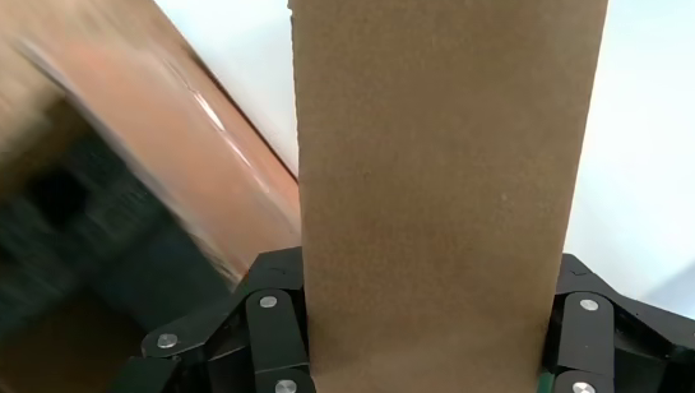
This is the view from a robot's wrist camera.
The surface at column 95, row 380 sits 20.1 inches from the camera.
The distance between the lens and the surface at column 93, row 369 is 20.4 inches.
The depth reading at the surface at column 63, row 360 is 19.6 inches.
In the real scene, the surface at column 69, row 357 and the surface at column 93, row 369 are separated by 1.0 inches, point to point.
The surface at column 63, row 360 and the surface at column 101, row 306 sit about 2.6 inches from each other.
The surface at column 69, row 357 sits 19.8 inches from the camera.
